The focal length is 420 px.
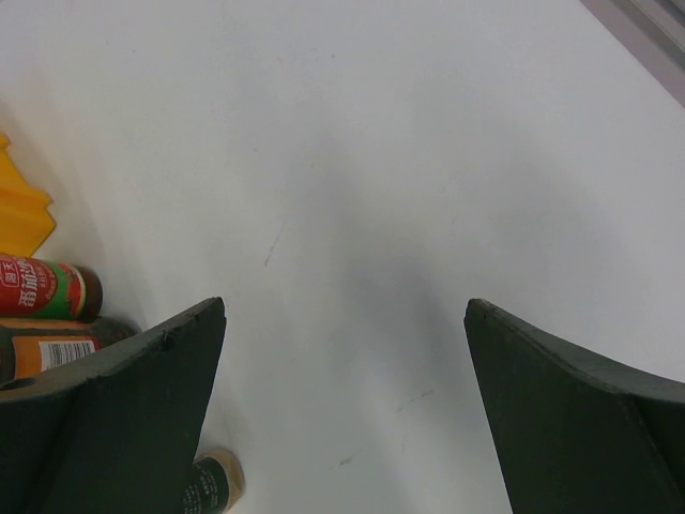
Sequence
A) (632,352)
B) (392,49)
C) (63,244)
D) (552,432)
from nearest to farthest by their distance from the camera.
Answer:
(552,432) → (632,352) → (392,49) → (63,244)

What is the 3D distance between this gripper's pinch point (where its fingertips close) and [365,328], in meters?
0.109

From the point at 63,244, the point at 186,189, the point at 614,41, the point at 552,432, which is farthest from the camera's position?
the point at 63,244

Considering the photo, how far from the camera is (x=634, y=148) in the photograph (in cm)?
23.1

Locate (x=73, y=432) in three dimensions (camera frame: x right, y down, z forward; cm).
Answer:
(-4.6, 2.9, 6.9)

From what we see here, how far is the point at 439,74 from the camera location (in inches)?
10.72

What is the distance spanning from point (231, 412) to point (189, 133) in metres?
0.209

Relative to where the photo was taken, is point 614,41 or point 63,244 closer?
point 614,41

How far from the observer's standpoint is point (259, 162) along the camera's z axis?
299mm

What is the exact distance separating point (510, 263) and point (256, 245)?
16.3 cm

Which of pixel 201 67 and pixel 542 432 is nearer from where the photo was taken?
pixel 542 432

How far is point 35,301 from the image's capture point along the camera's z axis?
26.5 cm

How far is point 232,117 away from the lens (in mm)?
313

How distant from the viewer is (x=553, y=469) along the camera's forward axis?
0.087 meters

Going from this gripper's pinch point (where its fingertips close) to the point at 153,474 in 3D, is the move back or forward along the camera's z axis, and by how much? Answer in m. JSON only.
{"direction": "back", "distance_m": 0.053}

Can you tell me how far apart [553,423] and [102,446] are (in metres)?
0.089

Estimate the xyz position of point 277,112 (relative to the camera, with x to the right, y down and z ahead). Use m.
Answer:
(-0.050, -0.106, 0.302)

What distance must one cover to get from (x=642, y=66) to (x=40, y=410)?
0.309 m

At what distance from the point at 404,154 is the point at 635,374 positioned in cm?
20.8

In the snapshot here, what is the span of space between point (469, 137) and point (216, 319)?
19.3 centimetres

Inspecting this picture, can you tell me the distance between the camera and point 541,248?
23.5 cm

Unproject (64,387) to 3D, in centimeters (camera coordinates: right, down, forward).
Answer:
(-5.0, 2.3, 7.3)

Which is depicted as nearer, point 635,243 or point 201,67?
point 635,243

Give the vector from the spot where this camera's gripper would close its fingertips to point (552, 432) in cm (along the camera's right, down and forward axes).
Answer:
(4.4, 1.9, -6.2)

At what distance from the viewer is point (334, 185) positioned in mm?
279

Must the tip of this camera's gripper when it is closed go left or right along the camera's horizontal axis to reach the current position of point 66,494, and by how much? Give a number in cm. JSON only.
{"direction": "left", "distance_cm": 4.7}

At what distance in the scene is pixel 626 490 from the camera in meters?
0.067
